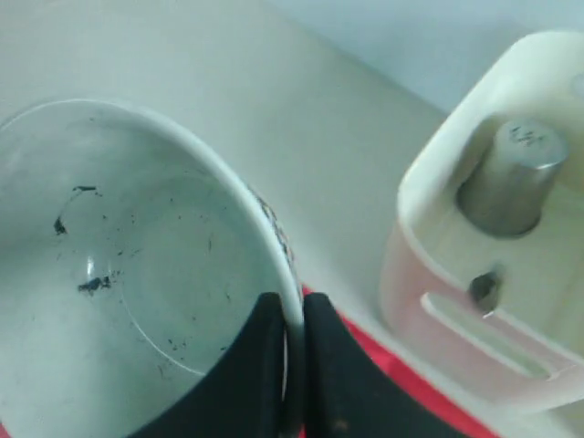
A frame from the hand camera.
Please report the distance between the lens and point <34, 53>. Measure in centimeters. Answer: 57.3 cm
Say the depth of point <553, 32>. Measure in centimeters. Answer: 35.8 cm
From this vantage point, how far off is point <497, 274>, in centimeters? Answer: 39.9 cm
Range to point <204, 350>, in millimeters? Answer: 153 mm
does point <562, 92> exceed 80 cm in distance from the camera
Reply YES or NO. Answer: NO
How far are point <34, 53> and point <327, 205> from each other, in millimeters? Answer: 427 mm
